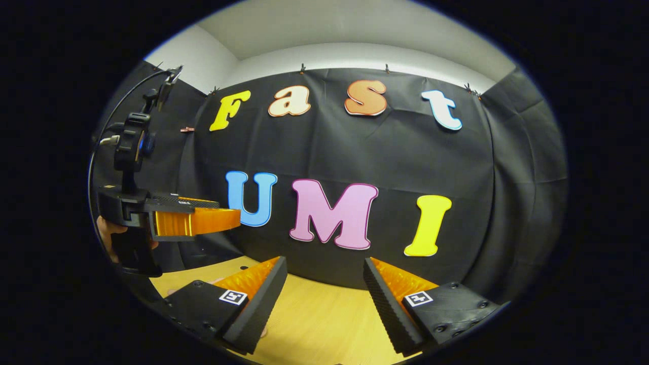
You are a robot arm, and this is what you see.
The nearer to the camera, of point x=275, y=249 and point x=246, y=282, is point x=246, y=282.
The camera's distance to point x=398, y=72 is greater than its distance to point x=432, y=260 by 8.8 centimetres.
Seen from the camera, point x=316, y=219 lies at a depth of 67.3 centimetres.
The estimated depth of point x=246, y=134 from the camera is 79.0 centimetres.
Along the camera's viewing axis, point x=243, y=295 is 6.2 centimetres out.
